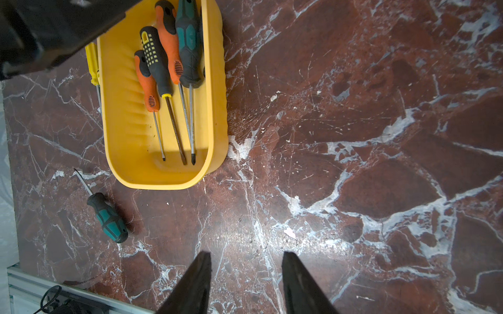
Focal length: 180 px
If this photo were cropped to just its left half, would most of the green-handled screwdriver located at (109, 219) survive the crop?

yes

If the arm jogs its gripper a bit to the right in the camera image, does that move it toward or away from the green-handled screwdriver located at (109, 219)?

away from

